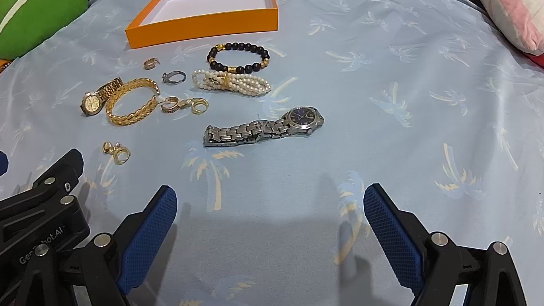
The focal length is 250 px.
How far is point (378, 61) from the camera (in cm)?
24.8
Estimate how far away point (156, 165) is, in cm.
16.2
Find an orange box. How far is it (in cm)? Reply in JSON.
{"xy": [205, 7], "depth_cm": 38.1}
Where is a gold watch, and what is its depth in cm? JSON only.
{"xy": [92, 103], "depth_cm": 20.1}
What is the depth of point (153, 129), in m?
0.19
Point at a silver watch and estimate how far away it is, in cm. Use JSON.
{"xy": [300, 121], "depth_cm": 18.2}
